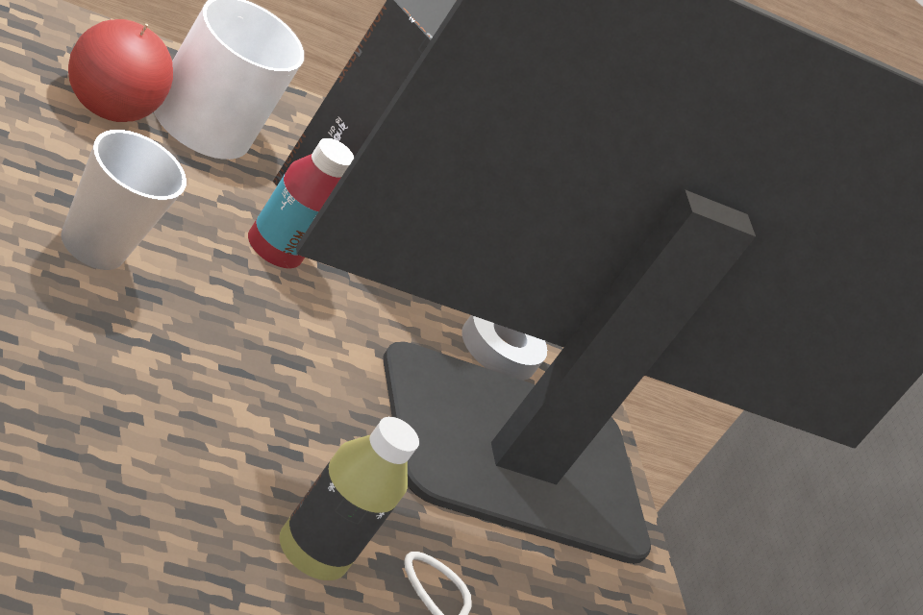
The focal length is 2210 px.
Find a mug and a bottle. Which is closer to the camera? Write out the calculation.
Mug: pixel (225, 83), depth ≈ 175.4 cm
Bottle: pixel (349, 501), depth ≈ 145.4 cm
Compare the depths: 145.4 < 175.4
Closer: bottle
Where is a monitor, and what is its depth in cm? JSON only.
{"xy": [635, 240], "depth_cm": 158.2}
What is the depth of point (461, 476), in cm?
164.5
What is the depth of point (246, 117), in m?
1.780
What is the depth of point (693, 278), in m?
1.577
